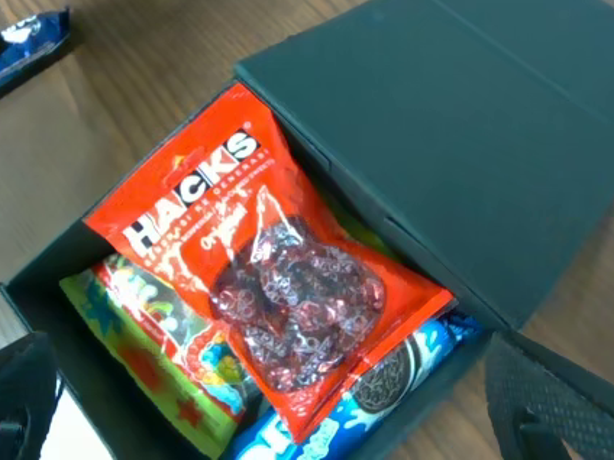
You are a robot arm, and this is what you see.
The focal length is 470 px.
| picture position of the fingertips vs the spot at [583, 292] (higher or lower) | lower |
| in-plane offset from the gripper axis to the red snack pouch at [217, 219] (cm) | left: 2.5, down: 4.1 |
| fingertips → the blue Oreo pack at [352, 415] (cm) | 17.3 |
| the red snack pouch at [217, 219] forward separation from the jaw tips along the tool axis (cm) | 14.7 |
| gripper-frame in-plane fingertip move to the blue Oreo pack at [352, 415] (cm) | right: 4.6, down: 13.3 |
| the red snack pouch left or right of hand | left |
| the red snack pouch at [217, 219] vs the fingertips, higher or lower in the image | higher |
